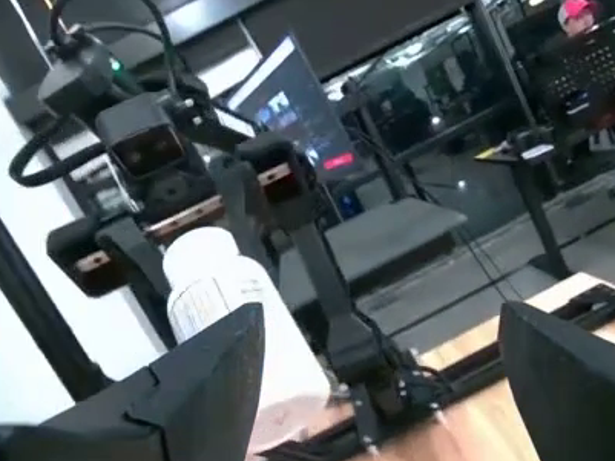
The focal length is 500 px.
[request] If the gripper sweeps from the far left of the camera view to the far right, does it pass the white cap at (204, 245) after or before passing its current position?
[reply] Before.
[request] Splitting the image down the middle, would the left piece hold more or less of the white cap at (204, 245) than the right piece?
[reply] More.
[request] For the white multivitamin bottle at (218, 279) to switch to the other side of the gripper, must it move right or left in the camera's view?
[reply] Right.
